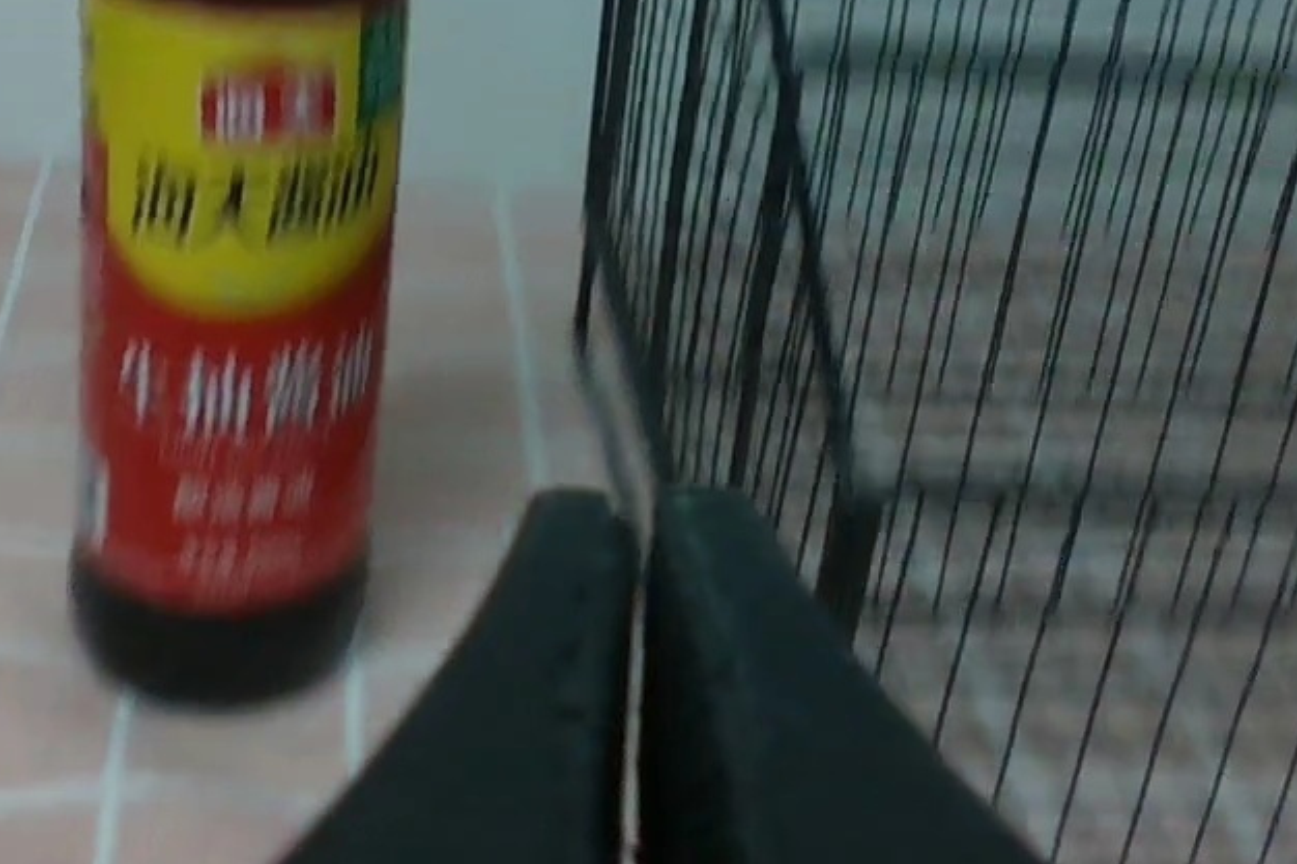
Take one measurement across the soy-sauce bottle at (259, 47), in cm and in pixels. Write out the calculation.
True span ≈ 5.8 cm
Edge pixels: (82, 46), (407, 49)
Span in pixels = √((407 − 82)² + (49 − 46)²) = 325 px
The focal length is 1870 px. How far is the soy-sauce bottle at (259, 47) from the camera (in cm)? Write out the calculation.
Distance = focal length × true span / span in pixels = 1870 × 5.8 / 325 = 33.4 cm
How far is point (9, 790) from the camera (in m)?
0.390
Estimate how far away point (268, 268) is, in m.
0.346
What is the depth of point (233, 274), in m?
0.344
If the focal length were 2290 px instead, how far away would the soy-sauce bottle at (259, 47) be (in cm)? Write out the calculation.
Distance = focal length × true span / span in pixels = 2290 × 5.8 / 325 = 40.9 cm
